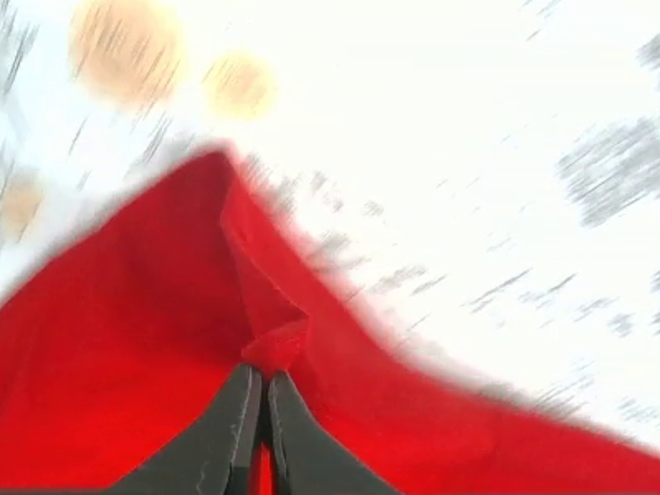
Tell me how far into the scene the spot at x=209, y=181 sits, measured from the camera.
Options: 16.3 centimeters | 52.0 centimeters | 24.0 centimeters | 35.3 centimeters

24.0 centimeters

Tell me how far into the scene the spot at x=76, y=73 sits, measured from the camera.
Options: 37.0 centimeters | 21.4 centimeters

21.4 centimeters

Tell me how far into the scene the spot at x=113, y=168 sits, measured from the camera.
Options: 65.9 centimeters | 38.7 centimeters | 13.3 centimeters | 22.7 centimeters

22.7 centimeters

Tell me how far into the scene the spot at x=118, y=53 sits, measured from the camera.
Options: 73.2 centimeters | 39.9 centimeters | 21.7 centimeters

21.7 centimeters

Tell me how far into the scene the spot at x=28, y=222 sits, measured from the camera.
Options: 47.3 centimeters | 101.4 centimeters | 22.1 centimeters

22.1 centimeters

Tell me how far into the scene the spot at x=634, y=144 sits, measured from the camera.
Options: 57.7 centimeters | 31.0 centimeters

31.0 centimeters

